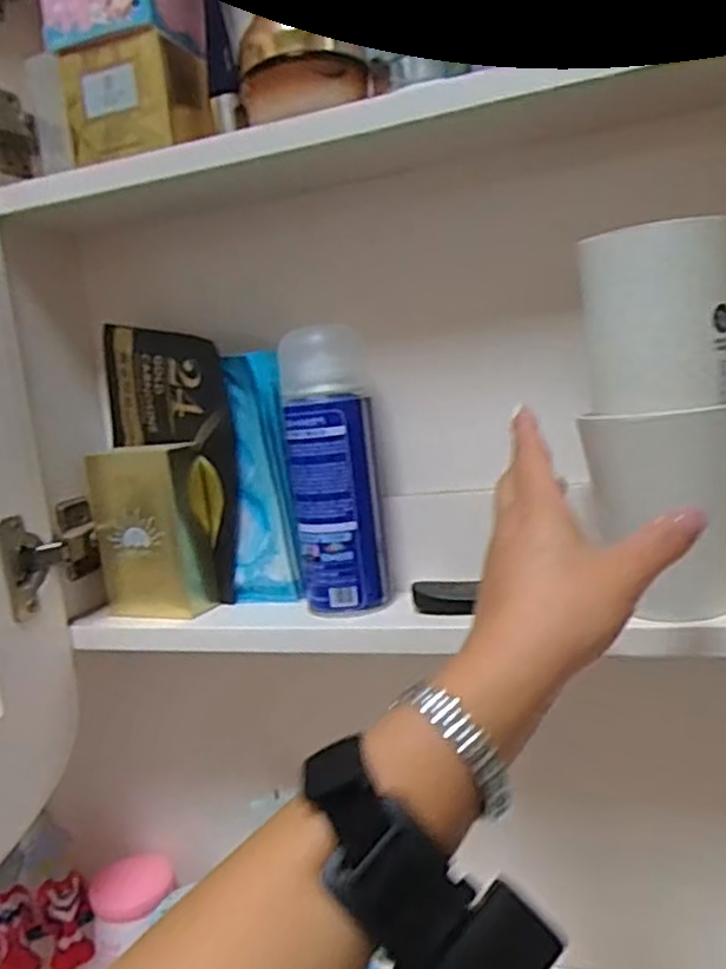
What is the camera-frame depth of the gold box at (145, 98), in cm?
44.4
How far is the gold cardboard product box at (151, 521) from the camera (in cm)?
49.2
